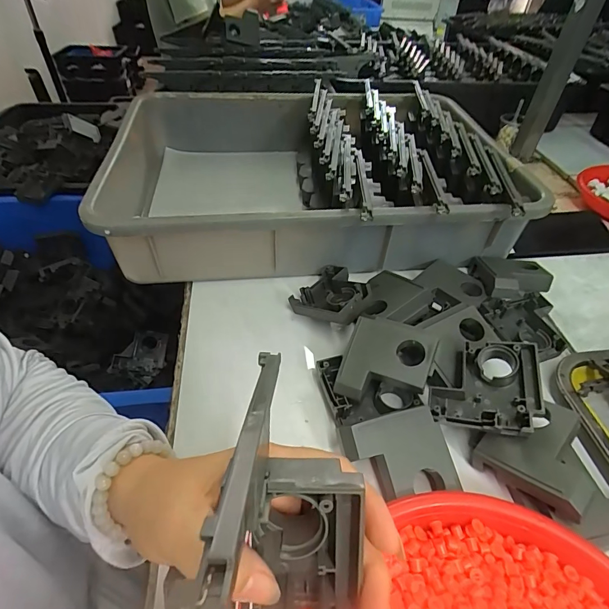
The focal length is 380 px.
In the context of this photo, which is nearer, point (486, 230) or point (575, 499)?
point (575, 499)

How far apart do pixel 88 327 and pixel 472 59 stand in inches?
39.50

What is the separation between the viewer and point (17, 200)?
2.488 ft

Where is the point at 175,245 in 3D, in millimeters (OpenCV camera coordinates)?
(-137, -62, 402)

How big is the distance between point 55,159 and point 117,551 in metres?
0.89

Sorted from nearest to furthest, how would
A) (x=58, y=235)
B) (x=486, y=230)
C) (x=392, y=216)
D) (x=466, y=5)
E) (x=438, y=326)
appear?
(x=438, y=326)
(x=392, y=216)
(x=486, y=230)
(x=58, y=235)
(x=466, y=5)

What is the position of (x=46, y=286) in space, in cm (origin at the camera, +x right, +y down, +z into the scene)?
(-53.2, -3.8, 78.7)

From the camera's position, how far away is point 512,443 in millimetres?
296

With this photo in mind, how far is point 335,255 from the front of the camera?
0.44m

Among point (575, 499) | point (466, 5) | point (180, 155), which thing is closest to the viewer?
point (575, 499)

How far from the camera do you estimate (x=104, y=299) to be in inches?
30.36

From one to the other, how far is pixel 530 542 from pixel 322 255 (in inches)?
12.34

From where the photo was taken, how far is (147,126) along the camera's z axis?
593 millimetres

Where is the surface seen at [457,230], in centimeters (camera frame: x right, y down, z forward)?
(17.3, -8.4, 43.3)

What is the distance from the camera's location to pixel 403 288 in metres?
0.40

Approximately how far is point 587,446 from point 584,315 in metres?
0.20

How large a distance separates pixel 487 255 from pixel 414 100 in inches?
12.79

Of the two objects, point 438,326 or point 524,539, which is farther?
point 438,326

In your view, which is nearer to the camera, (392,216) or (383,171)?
(392,216)

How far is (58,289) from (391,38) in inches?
39.96

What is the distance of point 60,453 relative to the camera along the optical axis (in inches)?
9.21

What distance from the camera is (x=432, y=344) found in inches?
12.86

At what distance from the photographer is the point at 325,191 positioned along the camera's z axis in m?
0.54
